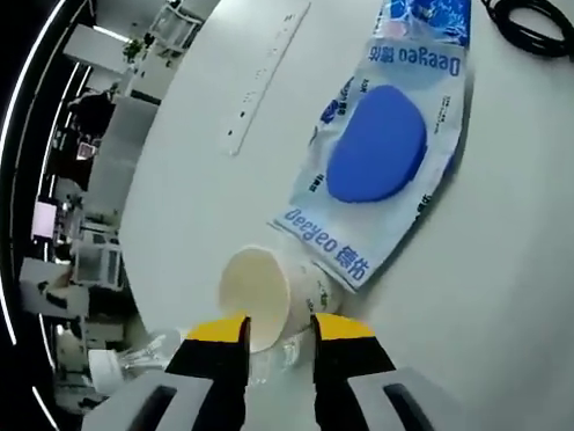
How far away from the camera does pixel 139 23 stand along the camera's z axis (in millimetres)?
3224

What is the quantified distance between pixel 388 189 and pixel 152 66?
3.132 metres

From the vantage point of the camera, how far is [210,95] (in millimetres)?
429

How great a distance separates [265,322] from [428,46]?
240 millimetres

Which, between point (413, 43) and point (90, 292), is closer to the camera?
point (413, 43)

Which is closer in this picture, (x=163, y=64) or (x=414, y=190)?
(x=414, y=190)

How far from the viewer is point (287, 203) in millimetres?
249

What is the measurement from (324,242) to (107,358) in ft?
0.589

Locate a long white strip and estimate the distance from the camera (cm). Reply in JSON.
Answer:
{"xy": [269, 79], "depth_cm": 31.1}

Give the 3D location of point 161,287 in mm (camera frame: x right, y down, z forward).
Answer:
(-246, 144, 422)

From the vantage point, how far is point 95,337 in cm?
261.6

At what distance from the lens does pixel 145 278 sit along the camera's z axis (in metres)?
0.494

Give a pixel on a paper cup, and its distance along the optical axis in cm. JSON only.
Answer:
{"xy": [264, 302], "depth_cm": 14.1}

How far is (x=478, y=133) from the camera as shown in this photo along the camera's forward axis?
136mm

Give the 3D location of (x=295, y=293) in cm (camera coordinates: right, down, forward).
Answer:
(0.5, 4.6, 13.8)

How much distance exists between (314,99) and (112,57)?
580.3cm

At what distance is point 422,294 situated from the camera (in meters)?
0.150

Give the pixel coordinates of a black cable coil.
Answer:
(534, 21)

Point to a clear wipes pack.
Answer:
(379, 182)

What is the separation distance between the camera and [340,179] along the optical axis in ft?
0.654

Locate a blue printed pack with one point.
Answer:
(426,4)

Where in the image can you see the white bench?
(551,280)

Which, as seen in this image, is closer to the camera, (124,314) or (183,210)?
(183,210)
